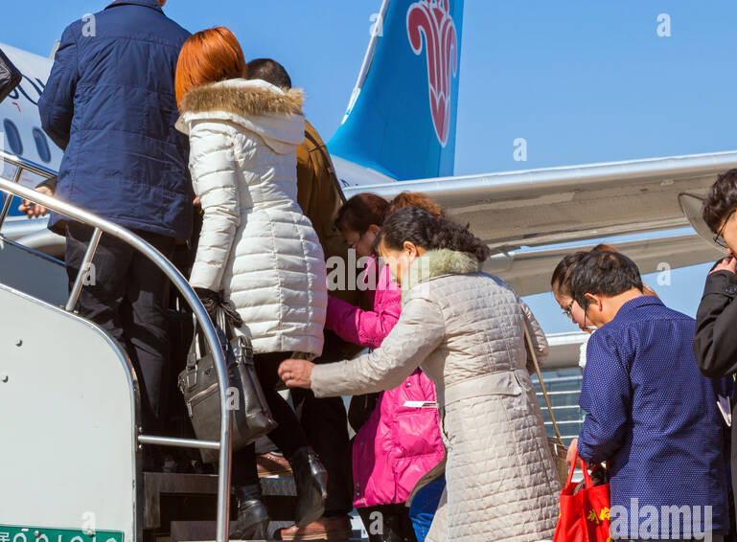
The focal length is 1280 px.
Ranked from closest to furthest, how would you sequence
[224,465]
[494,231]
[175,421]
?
[224,465]
[175,421]
[494,231]

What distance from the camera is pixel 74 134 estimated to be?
173 inches

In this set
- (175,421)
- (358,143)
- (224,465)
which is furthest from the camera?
(358,143)

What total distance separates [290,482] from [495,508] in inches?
48.1

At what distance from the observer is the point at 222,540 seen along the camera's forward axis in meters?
3.77

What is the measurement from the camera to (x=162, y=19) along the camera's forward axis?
459cm

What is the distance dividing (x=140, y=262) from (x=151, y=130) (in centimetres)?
48

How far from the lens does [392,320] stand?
4578 millimetres

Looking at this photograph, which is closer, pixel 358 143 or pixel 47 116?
pixel 47 116

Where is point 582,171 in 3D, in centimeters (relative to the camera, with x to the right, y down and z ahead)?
(192, -89, 1148)

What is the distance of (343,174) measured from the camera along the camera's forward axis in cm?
1615

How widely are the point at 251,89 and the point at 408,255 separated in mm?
748

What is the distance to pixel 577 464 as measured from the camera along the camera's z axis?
460 cm

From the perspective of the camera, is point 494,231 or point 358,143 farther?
point 358,143

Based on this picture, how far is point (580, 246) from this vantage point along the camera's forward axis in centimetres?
1403

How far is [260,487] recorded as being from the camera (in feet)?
14.0

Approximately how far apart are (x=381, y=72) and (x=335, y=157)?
1.41 metres

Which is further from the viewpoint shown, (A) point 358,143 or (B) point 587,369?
(A) point 358,143

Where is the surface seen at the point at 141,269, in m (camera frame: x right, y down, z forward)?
(-0.75, 0.00, 4.24)

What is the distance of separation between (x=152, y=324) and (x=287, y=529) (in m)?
0.83

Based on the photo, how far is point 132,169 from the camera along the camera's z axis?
4288 mm

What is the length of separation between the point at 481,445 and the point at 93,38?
1947 millimetres

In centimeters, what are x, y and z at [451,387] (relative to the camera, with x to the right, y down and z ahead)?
(27, 37, 407)
